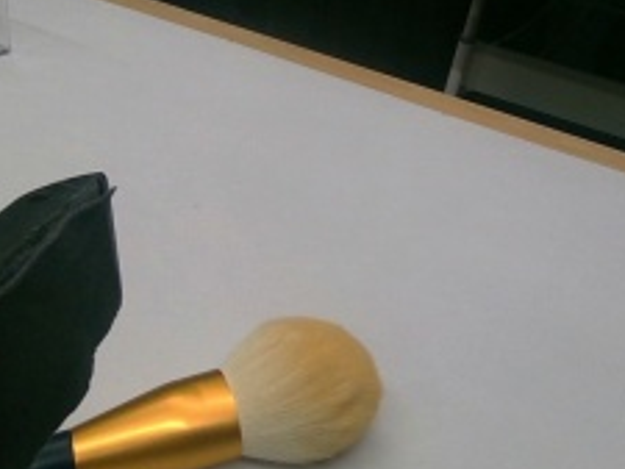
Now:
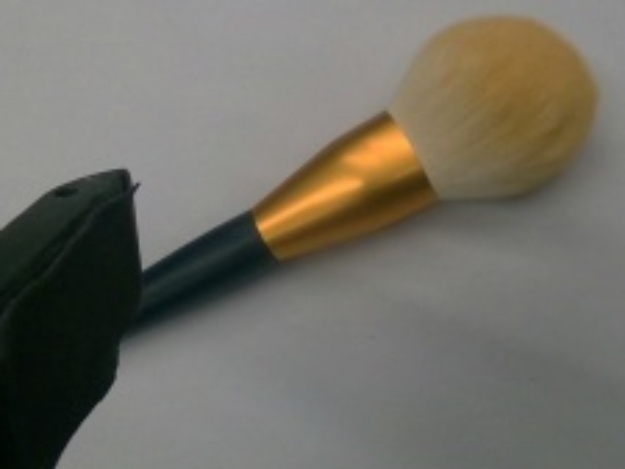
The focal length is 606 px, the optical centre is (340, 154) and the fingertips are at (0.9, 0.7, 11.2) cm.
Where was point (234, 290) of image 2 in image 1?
out of view
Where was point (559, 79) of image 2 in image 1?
[356, 366]
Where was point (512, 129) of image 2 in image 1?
[315, 392]
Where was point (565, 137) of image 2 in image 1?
[354, 412]
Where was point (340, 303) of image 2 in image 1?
out of view
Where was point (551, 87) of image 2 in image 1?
[349, 370]
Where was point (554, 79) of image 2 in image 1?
[352, 365]
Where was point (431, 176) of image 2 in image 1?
[244, 425]
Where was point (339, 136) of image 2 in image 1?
[174, 379]
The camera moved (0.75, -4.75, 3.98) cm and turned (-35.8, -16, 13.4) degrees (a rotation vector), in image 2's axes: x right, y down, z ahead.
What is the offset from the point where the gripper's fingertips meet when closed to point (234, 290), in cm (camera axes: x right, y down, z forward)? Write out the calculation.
Match in image 1: out of view, so can't triangulate
Depth by eye ≈ 17.7 cm
Right of the camera = (x − centre x) × depth ÷ focal length = (234 − 340) × 17.7 ÷ 606 = -3.1 cm
Down from the camera = (y − centre y) × depth ÷ focal length = (290 − 154) × 17.7 ÷ 606 = 4.0 cm
Offset = (right, down, depth) − fingertips = (-3.1, 4.0, 17.7) − (0.9, 0.7, 11.2) = (-4.0, 3.3, 6.5) cm
Between the fingers? no
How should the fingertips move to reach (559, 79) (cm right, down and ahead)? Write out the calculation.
Match in image 1: (356, 366)
Lens distortion: small
Corrected for the turn = (356, 366) rotated by (35.8, 16, -13.4) degrees = (539, -56)
Disparity in y = -56 − 79 = -135 px
Pixels from centre = -56 − 154 = -210 px
Depth = (focal length × move down − pixels from centre × move ahead) ÷ disparity = (606 × (-4.75) − (-210) × 3.98) ÷ (-135) = (-2878.5 − (-835.8)) ÷ (-135) = -2042.7 ÷ (-135) = 15.1 cm
Right of the camera = (x − centre x) × depth ÷ focal length = (559 − 340) × 15.1 ÷ 606 = 5.5 cm
Down from the camera = (y − centre y) × depth ÷ focal length = (79 − 154) × 15.1 ÷ 606 = -1.9 cm
Offset = (right, down, depth) − fingertips = (5.5, -1.9, 15.1) − (0.9, 0.7, 11.2) = (4.6, -2.6, 3.9) cm
Between the fingers? no
